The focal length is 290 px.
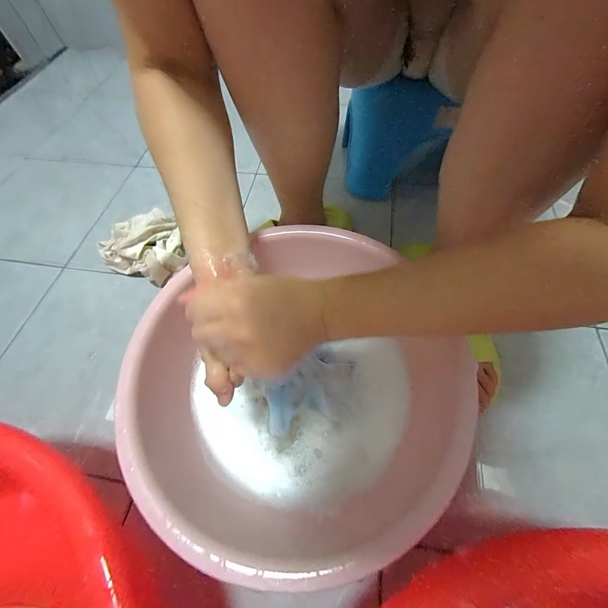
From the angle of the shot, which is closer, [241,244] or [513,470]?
[241,244]

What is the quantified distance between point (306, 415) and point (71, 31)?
149.4cm

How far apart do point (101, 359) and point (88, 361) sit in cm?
1.8

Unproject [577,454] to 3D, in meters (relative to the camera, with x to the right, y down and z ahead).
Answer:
(0.320, 0.175, 0.344)

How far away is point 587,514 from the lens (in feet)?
1.039

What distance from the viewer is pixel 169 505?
24.9 centimetres

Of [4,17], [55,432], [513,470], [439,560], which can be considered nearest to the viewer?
[439,560]

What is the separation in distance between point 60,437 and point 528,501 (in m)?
0.584

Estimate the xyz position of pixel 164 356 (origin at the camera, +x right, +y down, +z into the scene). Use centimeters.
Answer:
(-16.0, 5.9, 33.7)

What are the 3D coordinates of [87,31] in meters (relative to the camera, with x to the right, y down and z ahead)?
(-0.772, -0.975, 1.015)

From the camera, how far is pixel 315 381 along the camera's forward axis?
0.314m

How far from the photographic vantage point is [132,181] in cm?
66.4

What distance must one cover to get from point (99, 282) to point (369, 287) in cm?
51.9

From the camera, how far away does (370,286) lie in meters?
0.242

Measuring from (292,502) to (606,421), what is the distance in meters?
0.397

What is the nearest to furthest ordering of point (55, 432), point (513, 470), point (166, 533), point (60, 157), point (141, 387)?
point (166, 533), point (141, 387), point (513, 470), point (55, 432), point (60, 157)

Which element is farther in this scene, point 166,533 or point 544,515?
point 544,515

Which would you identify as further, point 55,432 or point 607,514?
point 55,432

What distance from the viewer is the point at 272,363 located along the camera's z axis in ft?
0.707

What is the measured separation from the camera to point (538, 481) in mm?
337

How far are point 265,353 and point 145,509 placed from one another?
0.557 ft

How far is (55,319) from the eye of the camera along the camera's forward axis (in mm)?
494

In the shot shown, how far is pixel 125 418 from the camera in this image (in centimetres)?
27.6
